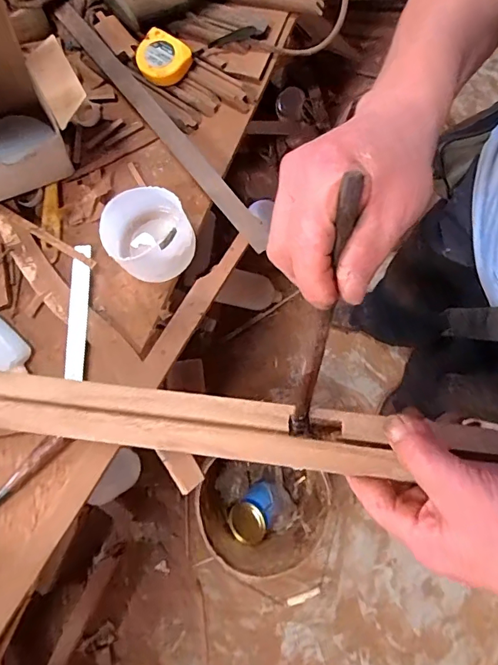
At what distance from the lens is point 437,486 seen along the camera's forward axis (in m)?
0.274

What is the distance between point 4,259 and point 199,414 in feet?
1.207

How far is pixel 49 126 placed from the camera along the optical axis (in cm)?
53.0

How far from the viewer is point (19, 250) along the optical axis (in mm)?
532

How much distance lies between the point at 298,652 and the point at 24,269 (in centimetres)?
107.6

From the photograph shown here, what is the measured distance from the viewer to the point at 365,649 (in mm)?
1200

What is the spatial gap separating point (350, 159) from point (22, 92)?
47.8 centimetres

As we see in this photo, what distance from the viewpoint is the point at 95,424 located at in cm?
32.4

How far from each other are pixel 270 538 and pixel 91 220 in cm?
79.1

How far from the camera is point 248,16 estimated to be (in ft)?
1.792

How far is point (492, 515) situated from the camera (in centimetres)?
25.8

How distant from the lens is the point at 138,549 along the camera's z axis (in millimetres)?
1209

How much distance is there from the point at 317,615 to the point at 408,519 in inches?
41.11

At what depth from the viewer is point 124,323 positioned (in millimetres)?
547

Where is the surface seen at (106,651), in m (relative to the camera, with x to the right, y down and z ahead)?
(-0.309, 0.645, 1.209)

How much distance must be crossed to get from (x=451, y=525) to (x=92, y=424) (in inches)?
8.89

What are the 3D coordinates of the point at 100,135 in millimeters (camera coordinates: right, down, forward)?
(-200, -277, 552)

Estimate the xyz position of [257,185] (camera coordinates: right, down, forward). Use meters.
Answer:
(0.026, -0.465, 1.244)
